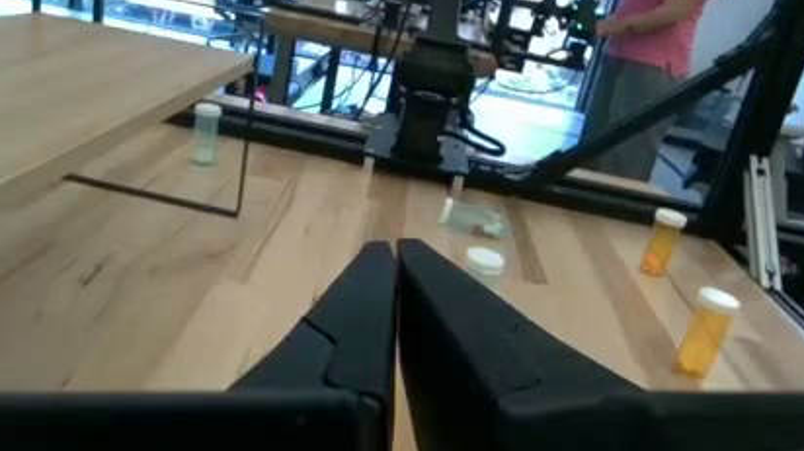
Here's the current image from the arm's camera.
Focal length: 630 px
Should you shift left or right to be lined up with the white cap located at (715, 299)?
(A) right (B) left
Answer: (A) right
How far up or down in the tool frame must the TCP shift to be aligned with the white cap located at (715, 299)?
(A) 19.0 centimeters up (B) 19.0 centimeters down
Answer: (B) 19.0 centimeters down
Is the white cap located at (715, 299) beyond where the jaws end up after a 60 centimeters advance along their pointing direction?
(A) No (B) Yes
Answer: (A) No
